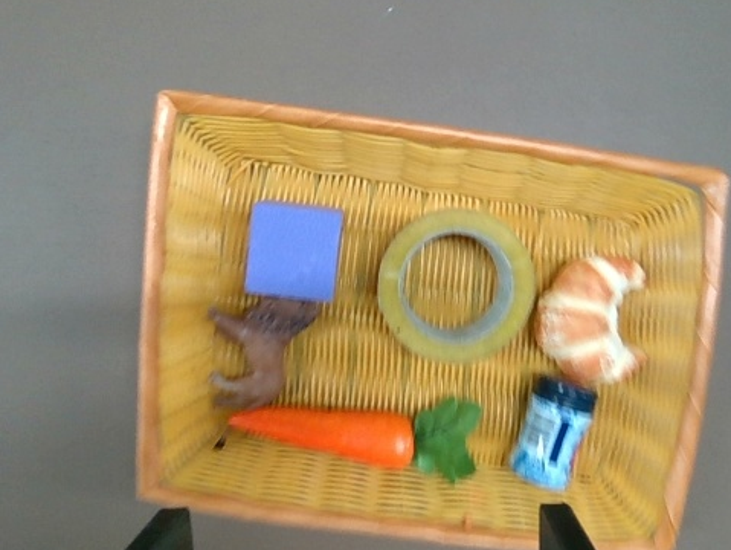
Question: Is the tape at (455, 286) farther from the camera than the yellow tray at (434, 136)? Reply YES or NO.
Answer: YES.

Question: How far does the camera sit from the can at (551, 433)?
Answer: Approx. 42.3 centimeters.

Question: does the carrot at (324, 436) sit further than 20 centimeters away from the lens
Reply YES or NO.
Answer: YES.

Question: Is the cube at (295, 251) nearer than 95 centimeters to the camera or not? Reply YES or NO.
Answer: YES.

Question: Tell me how far into the scene the croissant at (591, 317) sits, measured from the camera.
Answer: Approx. 41.7 centimeters.

Question: How far from the camera would you say point (417, 433) is?
Answer: Approx. 45.2 centimeters.

